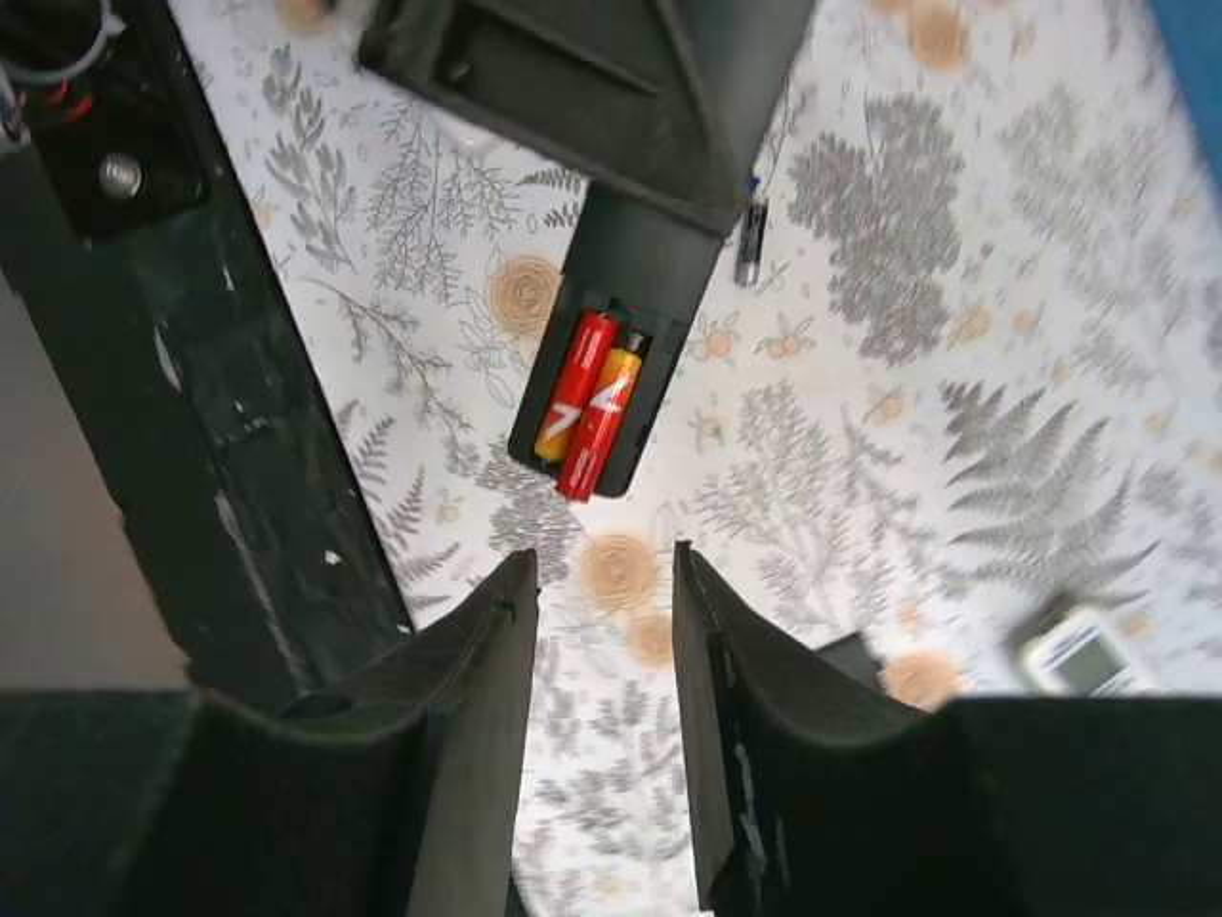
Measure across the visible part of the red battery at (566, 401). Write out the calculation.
Real span ≈ 4.4 cm
Edges: (542, 459), (603, 315)
Apparent span = sqrt((603 - 542)^2 + (459 - 315)^2) = 156 px
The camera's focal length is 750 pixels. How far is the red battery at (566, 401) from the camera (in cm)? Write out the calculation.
Depth = focal length * real span / apparent span = 750 * 4.4 / 156 = 21.2 cm
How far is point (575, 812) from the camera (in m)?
0.402
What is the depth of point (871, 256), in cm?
37.5
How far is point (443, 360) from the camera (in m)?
0.377
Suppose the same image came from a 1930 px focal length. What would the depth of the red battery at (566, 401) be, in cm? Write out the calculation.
Depth = focal length * real span / apparent span = 1930 * 4.4 / 156 = 54.4 cm
